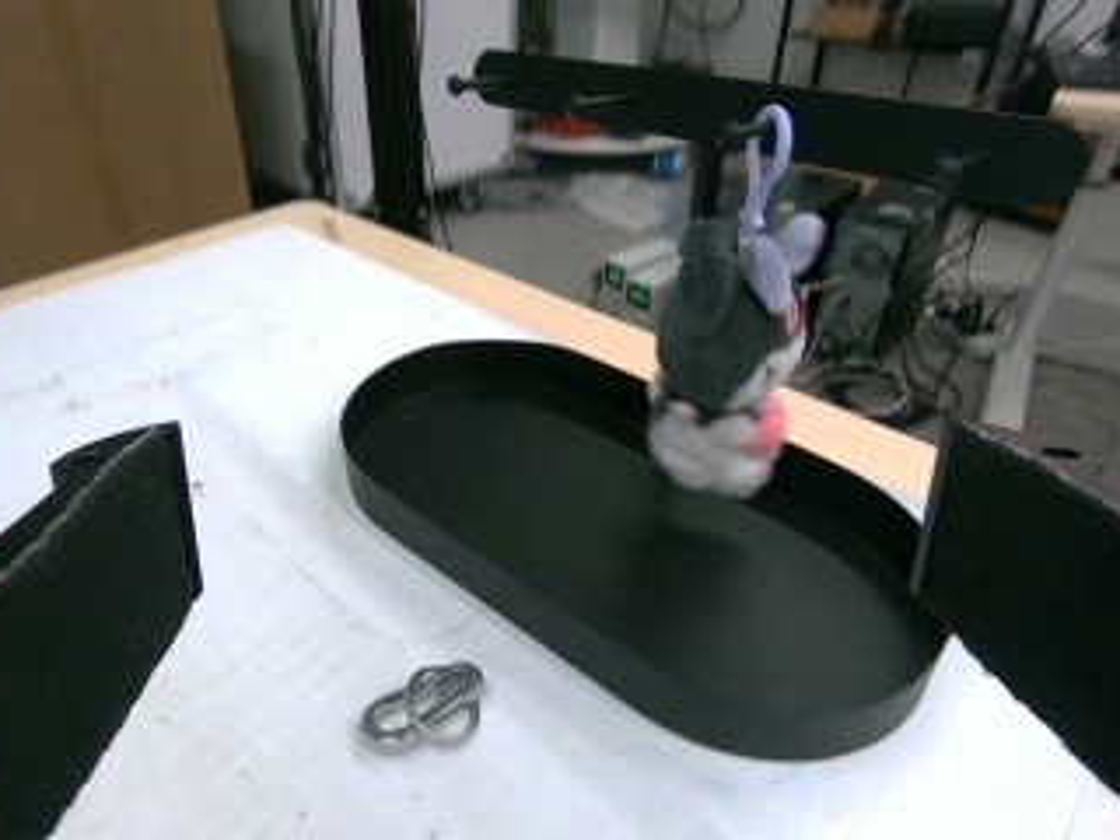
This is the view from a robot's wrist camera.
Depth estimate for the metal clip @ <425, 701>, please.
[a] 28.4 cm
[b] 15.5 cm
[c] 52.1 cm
a

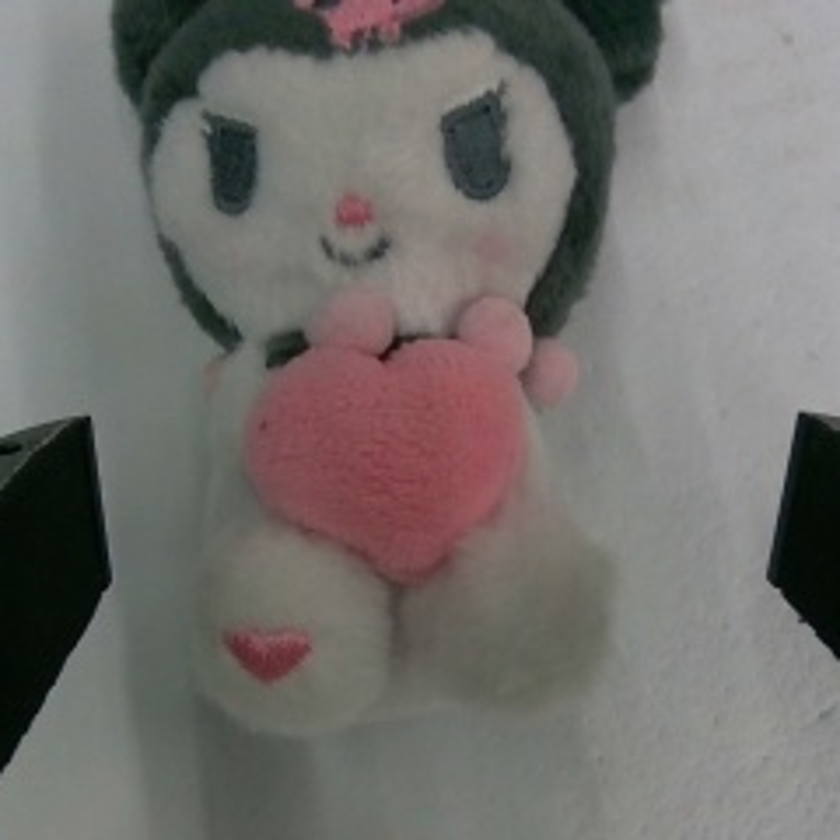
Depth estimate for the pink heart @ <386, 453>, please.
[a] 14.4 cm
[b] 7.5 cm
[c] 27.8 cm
b

